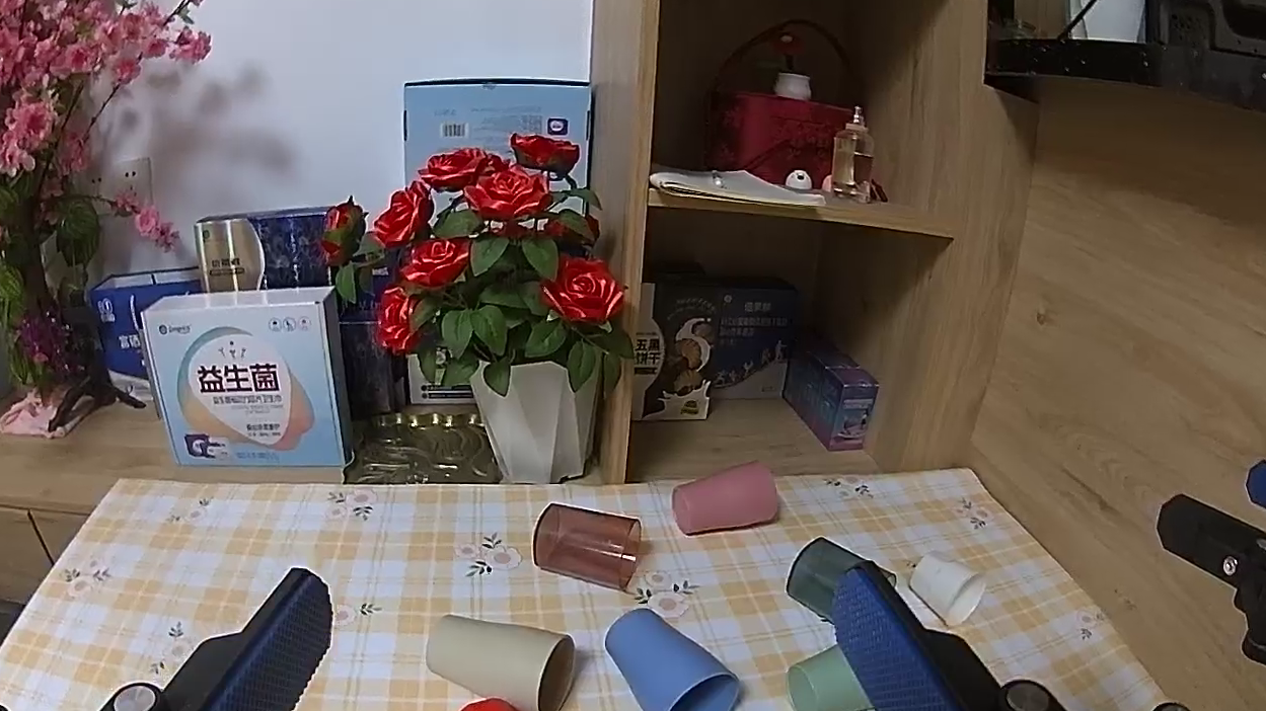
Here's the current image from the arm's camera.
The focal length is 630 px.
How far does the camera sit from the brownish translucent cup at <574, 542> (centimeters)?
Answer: Approximately 58.3 cm.
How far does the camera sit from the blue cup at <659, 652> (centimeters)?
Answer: Approximately 44.3 cm.
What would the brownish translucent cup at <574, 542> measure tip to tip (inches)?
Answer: I make the brownish translucent cup at <574, 542> about 4.0 in.
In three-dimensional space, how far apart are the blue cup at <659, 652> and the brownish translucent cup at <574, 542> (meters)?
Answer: Somewhere around 0.164 m.
